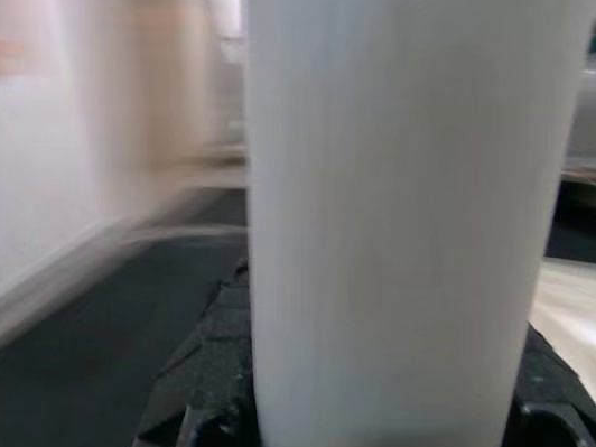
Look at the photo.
The camera depth at pixel (490, 119) is fifty millimetres.
The camera depth at pixel (31, 331) is four hundred thirty-five millimetres.
The camera depth at pixel (173, 364) is sixty-five millimetres.
